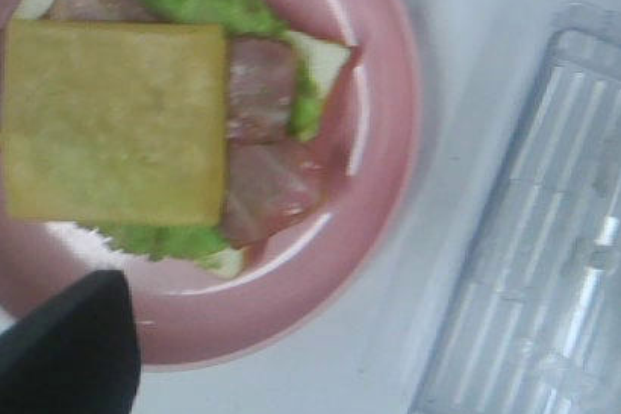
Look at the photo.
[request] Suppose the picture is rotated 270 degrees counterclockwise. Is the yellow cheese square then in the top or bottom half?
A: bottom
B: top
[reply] B: top
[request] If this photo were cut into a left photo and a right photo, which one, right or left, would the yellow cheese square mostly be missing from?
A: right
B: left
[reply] A: right
